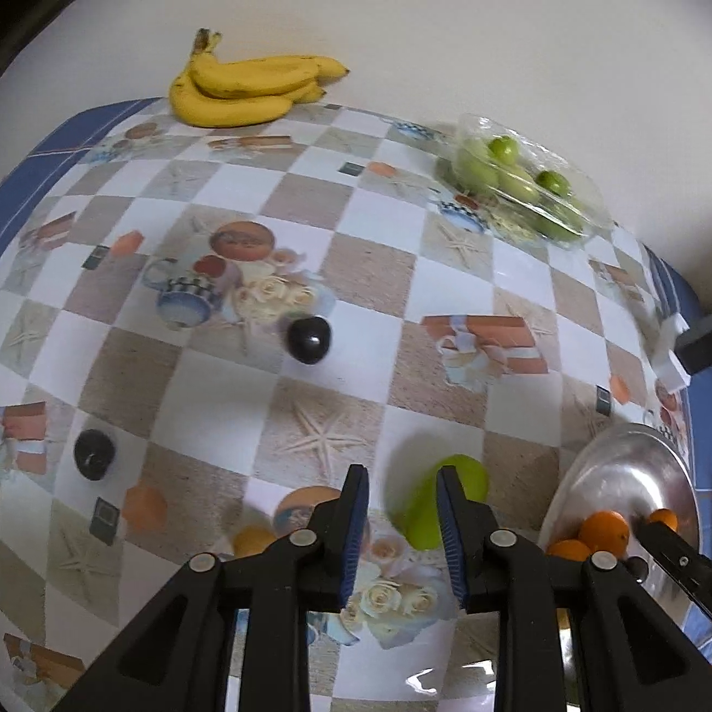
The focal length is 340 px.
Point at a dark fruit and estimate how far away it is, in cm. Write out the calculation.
Pixel: (309, 337)
Edges: (308, 317), (308, 364)
Size in the image = 364 - 317 = 47 px
Actual size: about 2.7 cm
Depth = focal length * actual size / size in the image = 340 * 2.7 / 47 = 19.5 cm
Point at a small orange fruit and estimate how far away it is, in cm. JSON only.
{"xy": [604, 530], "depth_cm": 17.9}
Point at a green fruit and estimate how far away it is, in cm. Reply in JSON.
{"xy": [421, 520], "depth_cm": 16.0}
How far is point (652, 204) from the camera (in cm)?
34.9
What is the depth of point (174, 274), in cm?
19.0
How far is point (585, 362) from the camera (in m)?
0.262
